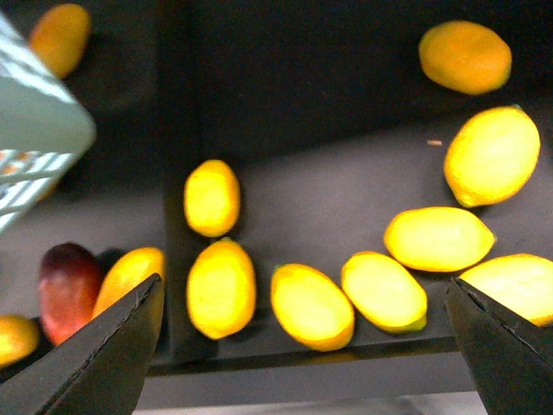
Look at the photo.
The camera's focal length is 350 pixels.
- Can you tell me which is farther away, the point at <269, 315> or the point at <126, 332>?
(a) the point at <126, 332> (b) the point at <269, 315>
- (b) the point at <269, 315>
- Does the camera see the point at <530, 283> from a shorter distance than the point at <353, 253>?
(a) Yes (b) No
- (a) Yes
- Between the point at <285, 154> and the point at <401, 222>, which is further from where the shot was taken?
(a) the point at <285, 154> (b) the point at <401, 222>
- (a) the point at <285, 154>
- The point at <323, 134>: less than 20 centimeters from camera?
(a) No (b) Yes
- (a) No
- How far off is the point at <401, 222> from the point at <269, 315>?
(a) 54.0 centimeters (b) 7.8 centimeters (c) 14.9 centimeters (d) 28.3 centimeters
- (c) 14.9 centimeters
